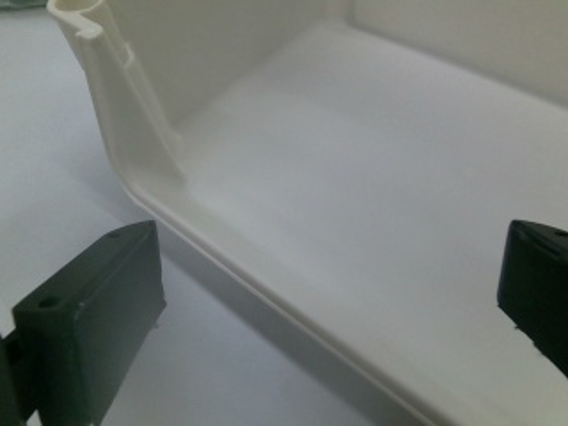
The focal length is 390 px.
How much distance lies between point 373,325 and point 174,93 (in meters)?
0.146

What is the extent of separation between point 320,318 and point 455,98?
152 mm

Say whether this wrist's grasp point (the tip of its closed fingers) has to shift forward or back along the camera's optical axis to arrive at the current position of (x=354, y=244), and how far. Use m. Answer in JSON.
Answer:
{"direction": "forward", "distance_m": 0.056}

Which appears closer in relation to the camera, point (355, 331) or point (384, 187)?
point (355, 331)

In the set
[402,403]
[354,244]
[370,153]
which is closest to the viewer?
[402,403]

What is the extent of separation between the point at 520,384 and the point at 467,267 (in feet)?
0.153

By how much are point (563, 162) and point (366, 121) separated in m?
0.100

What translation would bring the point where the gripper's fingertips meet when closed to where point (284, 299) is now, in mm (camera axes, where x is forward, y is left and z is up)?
(40, 11, -27)

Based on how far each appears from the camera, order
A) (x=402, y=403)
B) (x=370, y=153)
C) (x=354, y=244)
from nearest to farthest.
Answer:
(x=402, y=403)
(x=354, y=244)
(x=370, y=153)

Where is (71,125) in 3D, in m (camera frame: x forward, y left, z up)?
(0.222, 0.121, 0.050)

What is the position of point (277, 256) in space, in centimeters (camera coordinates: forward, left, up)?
(16.7, 0.3, -1.9)

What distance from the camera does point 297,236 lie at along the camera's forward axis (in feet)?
0.562

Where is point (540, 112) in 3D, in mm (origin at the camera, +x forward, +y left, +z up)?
(208, -142, 56)

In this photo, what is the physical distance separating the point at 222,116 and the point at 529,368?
0.183m

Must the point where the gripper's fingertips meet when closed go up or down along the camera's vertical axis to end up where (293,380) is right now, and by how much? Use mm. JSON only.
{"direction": "down", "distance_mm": 55}

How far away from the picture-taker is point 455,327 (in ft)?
0.479

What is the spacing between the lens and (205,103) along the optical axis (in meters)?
0.217

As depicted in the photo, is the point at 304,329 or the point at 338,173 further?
the point at 338,173

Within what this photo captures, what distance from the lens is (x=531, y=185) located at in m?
0.181

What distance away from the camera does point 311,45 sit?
251 mm

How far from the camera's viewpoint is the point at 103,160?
0.206 meters

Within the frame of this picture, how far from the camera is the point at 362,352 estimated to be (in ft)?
0.467

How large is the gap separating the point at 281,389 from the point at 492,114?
18.0cm

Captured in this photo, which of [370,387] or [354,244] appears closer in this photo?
[370,387]

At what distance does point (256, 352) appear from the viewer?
147 millimetres

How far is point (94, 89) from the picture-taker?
5.32 inches

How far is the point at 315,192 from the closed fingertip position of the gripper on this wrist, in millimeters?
74
